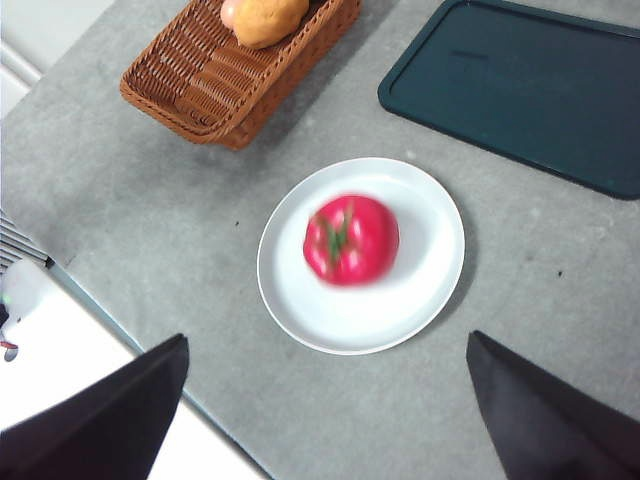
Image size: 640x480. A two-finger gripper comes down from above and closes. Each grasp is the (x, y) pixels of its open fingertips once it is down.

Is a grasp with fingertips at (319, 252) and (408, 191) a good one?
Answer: No

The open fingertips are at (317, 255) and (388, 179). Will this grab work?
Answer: No

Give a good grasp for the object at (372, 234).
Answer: [[308, 274], [398, 213]]

